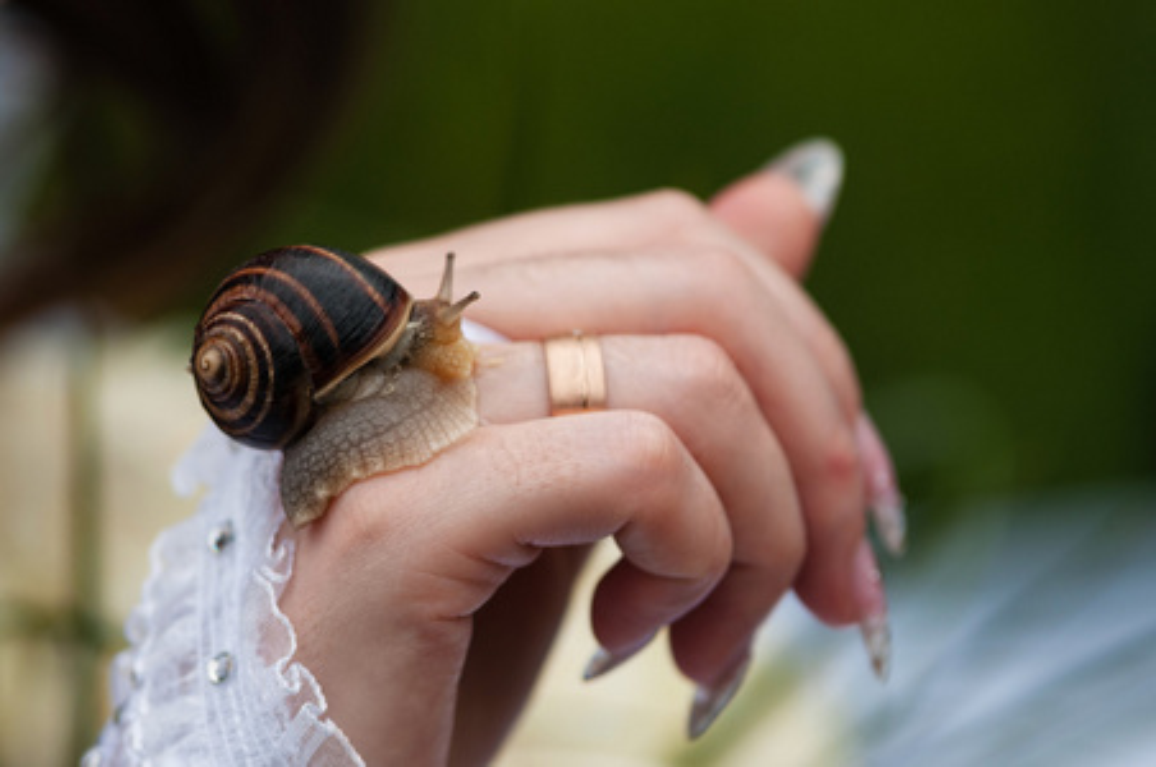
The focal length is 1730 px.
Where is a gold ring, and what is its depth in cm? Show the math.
Position in the image: (574, 374)
Opposite edges: (569, 336), (581, 410)
Span in pixels = sqrt((581 - 569)**2 + (410 - 336)**2) = 75 px
Physical span ~ 1.1 cm
Depth = focal length * physical span / span in pixels = 1730 * 1.1 / 75 = 25.4 cm
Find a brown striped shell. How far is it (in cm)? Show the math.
Position in the image: (290, 338)
Opposite edges: (205, 407), (379, 269)
Span in pixels = sqrt((379 - 205)**2 + (407 - 269)**2) = 222 px
Physical span ~ 3.2 cm
Depth = focal length * physical span / span in pixels = 1730 * 3.2 / 222 = 24.9 cm
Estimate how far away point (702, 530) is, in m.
0.257
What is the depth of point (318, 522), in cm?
25.7
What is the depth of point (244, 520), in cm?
27.0
